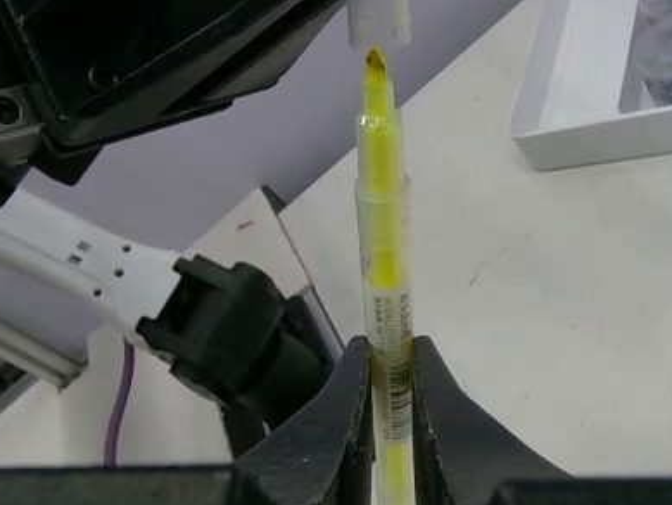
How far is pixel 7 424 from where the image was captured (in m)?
0.808

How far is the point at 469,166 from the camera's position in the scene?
0.595 meters

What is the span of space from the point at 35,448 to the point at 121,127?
2.273 ft

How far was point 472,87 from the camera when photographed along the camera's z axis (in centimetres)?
65.9

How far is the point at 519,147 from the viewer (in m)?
0.527

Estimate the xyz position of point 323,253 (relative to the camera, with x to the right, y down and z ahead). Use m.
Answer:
(-0.010, 0.001, 0.651)

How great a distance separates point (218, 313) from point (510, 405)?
199 millimetres

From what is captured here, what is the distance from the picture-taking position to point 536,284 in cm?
47.8

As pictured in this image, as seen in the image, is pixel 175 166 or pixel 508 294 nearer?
pixel 508 294

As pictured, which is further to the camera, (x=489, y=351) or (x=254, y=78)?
(x=489, y=351)

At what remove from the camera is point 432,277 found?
0.545m

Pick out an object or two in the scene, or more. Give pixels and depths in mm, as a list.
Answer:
- thin yellow highlighter pen (382,230): 129 mm

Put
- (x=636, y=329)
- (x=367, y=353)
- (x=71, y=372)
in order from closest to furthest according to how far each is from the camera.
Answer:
(x=367, y=353)
(x=636, y=329)
(x=71, y=372)

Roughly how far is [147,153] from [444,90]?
309mm

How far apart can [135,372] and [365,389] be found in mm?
640

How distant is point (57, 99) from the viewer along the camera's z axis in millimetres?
142

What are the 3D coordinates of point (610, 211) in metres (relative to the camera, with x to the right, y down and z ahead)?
(0.198, -0.029, 0.473)

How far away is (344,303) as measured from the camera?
1.940ft
